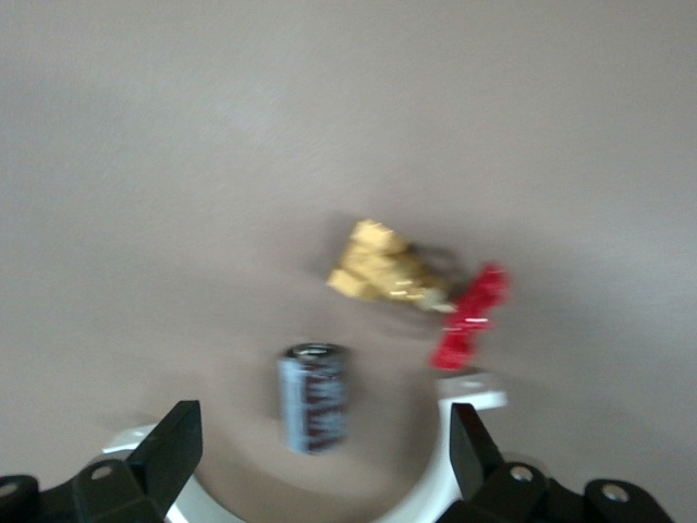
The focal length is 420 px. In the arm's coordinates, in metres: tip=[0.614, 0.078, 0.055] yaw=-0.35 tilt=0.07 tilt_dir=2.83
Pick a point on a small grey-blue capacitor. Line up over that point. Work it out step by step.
Small grey-blue capacitor: at (316, 398)
Spot straight below the gripper: (337, 384)
Error right in the image ~ -0.010 m
Error up in the image ~ -0.005 m
Image right, in the arm's axes = (cos(yaw), sin(yaw)) = (cos(-0.35), sin(-0.35)) = (0.939, -0.343)
Image up, in the arm's axes = (-sin(yaw), cos(yaw)) = (0.343, 0.939)
Move = error right * image right + error up * image up = -0.010 * (0.939, -0.343) + (-0.005) * (0.343, 0.939) = (-0.011, -0.001) m
New position = tip + move = (0.614, 0.078) + (-0.011, -0.001) = (0.603, 0.077) m
Length of the move = sqrt((-0.011)**2 + (-0.001)**2) = 0.011 m
Lined up before the move (within 0.02 m)? 0.011 < 0.02, so yes
